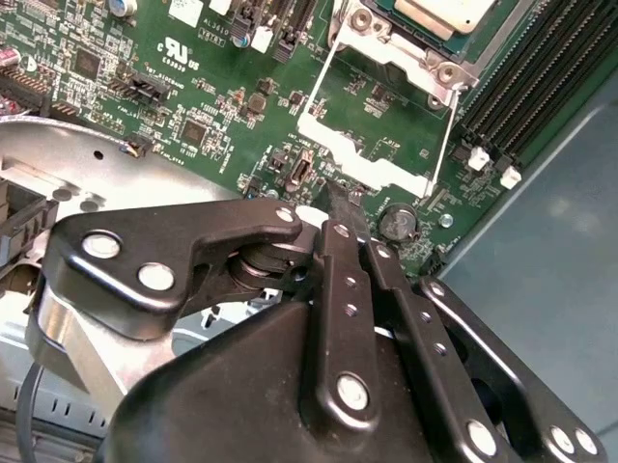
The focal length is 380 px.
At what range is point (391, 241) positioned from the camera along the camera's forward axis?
9.06 inches

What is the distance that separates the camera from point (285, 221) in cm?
11.0

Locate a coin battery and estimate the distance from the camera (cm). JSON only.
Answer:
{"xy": [396, 222], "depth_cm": 21.6}

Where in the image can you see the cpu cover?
(372, 167)

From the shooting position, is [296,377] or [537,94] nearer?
[296,377]

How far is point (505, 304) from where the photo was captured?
17.9cm

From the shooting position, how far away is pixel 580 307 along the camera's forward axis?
0.471ft

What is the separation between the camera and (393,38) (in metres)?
0.168

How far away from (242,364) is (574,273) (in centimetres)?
14.7

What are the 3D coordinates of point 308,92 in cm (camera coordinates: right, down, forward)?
(0.0, -6.8, 18.8)

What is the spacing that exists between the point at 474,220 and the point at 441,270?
3.6 cm

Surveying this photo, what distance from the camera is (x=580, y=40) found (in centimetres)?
16.8

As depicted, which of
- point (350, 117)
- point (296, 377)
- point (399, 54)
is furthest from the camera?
point (350, 117)

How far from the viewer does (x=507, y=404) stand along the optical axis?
0.301 ft

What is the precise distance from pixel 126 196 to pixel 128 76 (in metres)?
0.083

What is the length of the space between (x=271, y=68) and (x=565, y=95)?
0.460 feet

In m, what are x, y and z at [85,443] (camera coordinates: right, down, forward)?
(-0.122, 0.117, 0.206)

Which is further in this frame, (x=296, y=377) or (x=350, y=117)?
(x=350, y=117)

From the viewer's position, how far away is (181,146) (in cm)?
20.5
